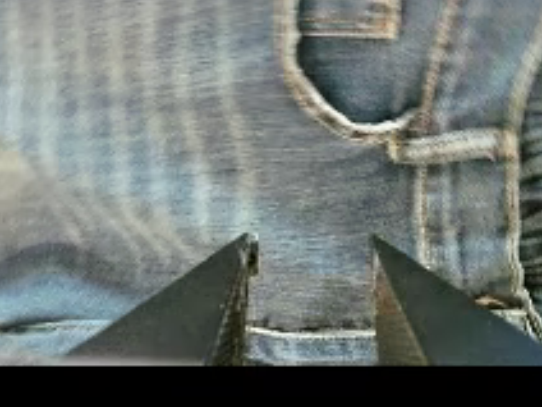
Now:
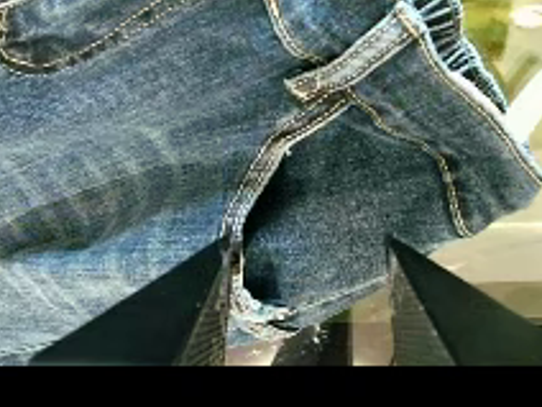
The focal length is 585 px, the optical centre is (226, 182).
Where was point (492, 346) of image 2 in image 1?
on the gripper
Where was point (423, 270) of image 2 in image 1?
on the gripper
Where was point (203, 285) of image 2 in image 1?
on the gripper
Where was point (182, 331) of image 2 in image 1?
on the gripper
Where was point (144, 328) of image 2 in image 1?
on the gripper
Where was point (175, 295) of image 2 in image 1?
on the gripper
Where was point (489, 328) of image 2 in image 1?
on the gripper
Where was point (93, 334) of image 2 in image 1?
on the gripper
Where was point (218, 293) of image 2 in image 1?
on the gripper
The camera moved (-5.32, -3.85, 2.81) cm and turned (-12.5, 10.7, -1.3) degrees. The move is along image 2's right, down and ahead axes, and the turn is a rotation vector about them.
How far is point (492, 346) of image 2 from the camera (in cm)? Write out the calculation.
Match in image 1: it moves with the camera, so can't triangulate
Depth by eye ≈ 10.2 cm
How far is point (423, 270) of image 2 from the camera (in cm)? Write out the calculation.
Match in image 1: it moves with the camera, so can't triangulate
Depth by eye ≈ 13.7 cm
